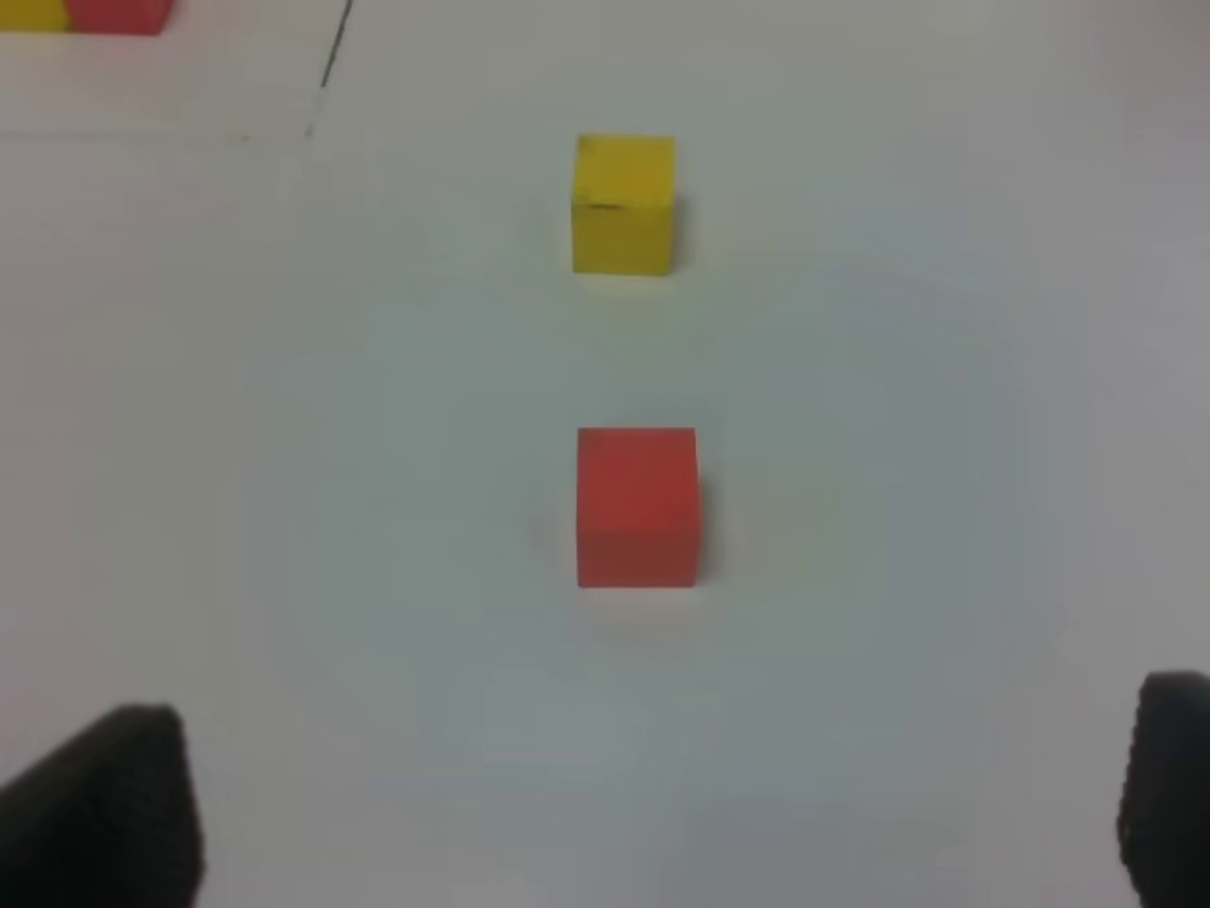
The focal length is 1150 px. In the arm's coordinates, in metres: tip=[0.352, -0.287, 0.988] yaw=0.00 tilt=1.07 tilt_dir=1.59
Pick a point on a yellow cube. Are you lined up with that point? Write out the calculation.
Yellow cube: at (624, 203)
Going straight down, the gripper lands: below the image
Gap right in the image: about 0.006 m
Gap up in the image: about 0.304 m
Image right, in the arm's axes = (cos(yaw), sin(yaw)) = (cos(0.00), sin(0.00)) = (1.000, 0.000)
Image up, in the arm's axes = (-sin(yaw), cos(yaw)) = (0.000, 1.000)
Move = gap right * image right + gap up * image up = 0.006 * (1.000, 0.000) + 0.304 * (0.000, 1.000) = (0.006, 0.304) m
Goal = tip + move = (0.352, -0.287) + (0.006, 0.304) = (0.358, 0.017) m
Distance to move = sqrt(0.006^2 + 0.304^2) = 0.304 m
Lined up (within 0.02 m)? 0.304 >= 0.02, so no
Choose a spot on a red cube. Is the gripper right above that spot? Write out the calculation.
Red cube: at (636, 507)
Going straight down, the gripper lands: below the image
Gap right in the image: about 0.007 m
Gap up in the image: about 0.164 m
Image right, in the arm's axes = (cos(yaw), sin(yaw)) = (cos(0.00), sin(0.00)) = (1.000, 0.000)
Image up, in the arm's axes = (-sin(yaw), cos(yaw)) = (0.000, 1.000)
Move = gap right * image right + gap up * image up = 0.007 * (1.000, 0.000) + 0.164 * (0.000, 1.000) = (0.007, 0.164) m
Goal = tip + move = (0.352, -0.287) + (0.007, 0.164) = (0.359, -0.123) m
Distance to move = sqrt(0.007^2 + 0.164^2) = 0.164 m
Lined up (within 0.02 m)? 0.164 >= 0.02, so no
